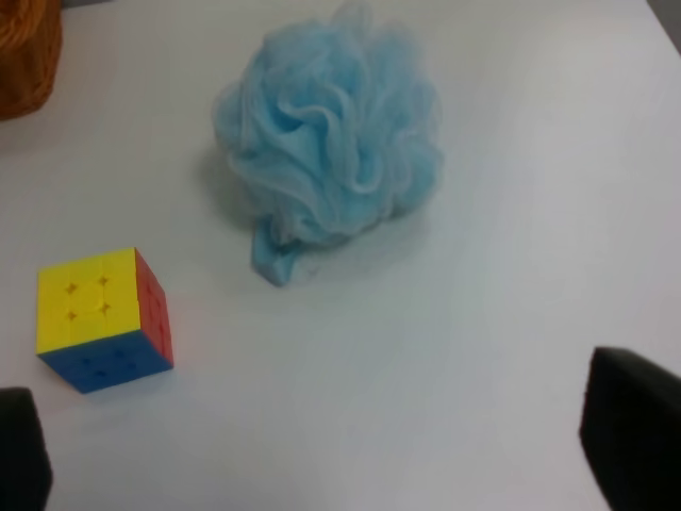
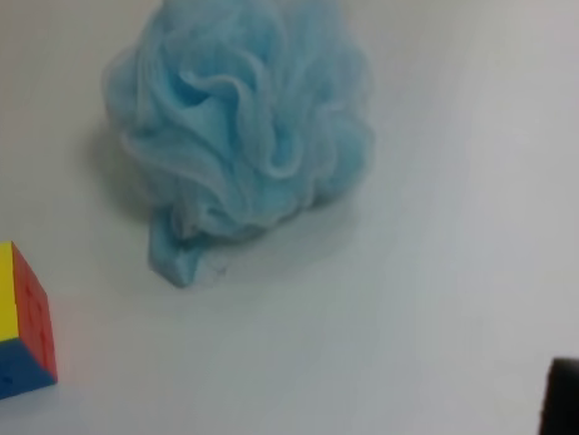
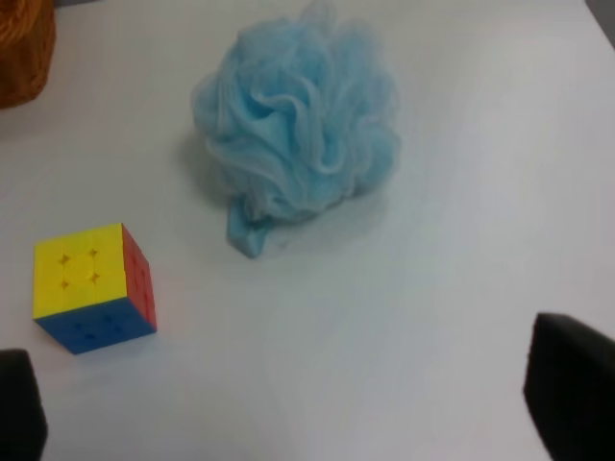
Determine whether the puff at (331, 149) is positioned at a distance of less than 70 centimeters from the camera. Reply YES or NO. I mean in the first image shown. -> YES
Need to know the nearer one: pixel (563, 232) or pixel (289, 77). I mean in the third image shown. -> Pixel (289, 77)
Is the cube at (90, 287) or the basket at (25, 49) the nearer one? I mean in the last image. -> The cube
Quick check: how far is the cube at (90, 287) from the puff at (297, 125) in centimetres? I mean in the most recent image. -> 13.1 centimeters
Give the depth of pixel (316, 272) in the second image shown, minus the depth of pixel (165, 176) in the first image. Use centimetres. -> -6.2 centimeters
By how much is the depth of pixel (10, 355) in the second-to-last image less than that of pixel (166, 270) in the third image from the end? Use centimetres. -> 9.2 centimeters
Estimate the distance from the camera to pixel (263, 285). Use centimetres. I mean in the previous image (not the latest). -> 34.7 centimeters
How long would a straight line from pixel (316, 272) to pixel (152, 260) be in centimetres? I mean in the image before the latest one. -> 7.7 centimeters
